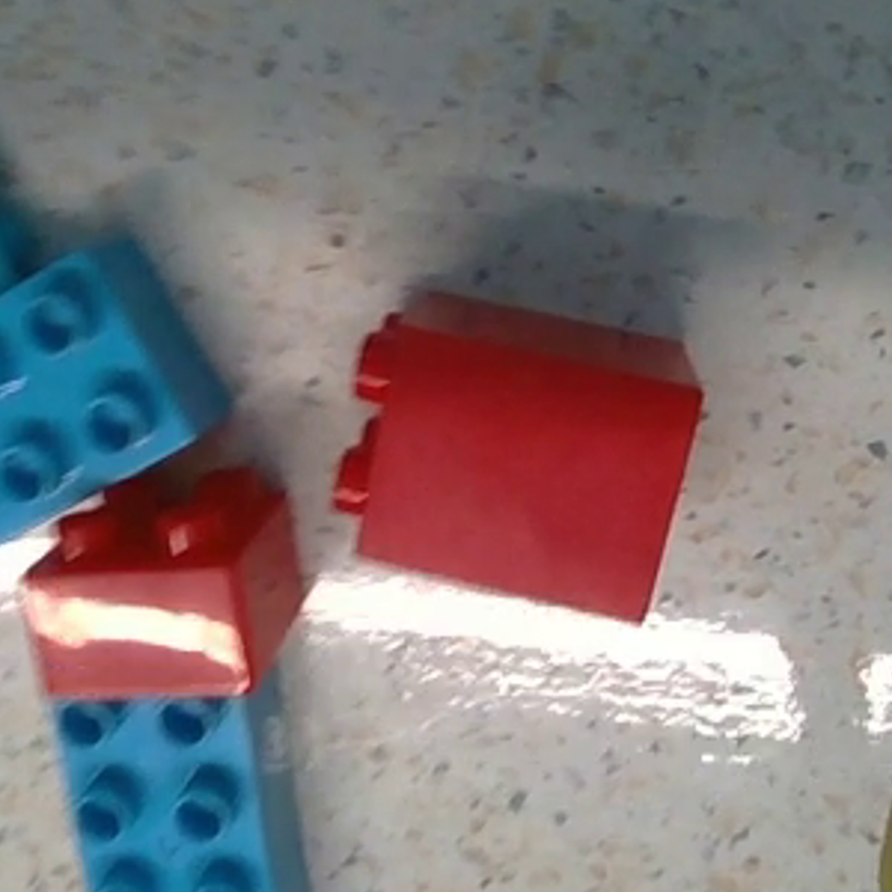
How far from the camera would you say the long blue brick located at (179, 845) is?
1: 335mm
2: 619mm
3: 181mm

3

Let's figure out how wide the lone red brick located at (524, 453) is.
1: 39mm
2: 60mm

1

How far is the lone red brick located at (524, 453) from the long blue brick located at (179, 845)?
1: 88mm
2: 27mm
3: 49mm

1

